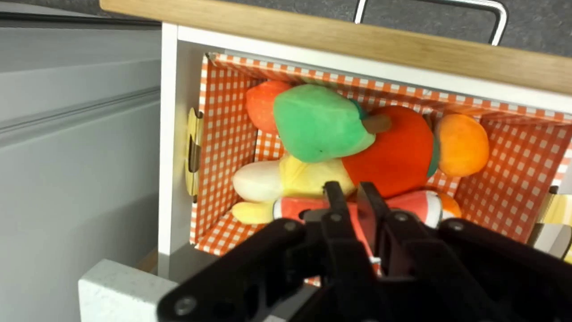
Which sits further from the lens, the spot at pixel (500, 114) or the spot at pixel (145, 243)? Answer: spot at pixel (145, 243)
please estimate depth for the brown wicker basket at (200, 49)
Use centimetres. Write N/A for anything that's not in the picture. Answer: N/A
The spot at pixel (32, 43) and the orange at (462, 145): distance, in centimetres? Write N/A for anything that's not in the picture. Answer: 50.0
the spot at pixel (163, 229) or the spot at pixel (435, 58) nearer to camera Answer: spot at pixel (435, 58)
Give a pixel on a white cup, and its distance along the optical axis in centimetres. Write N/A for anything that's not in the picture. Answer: N/A
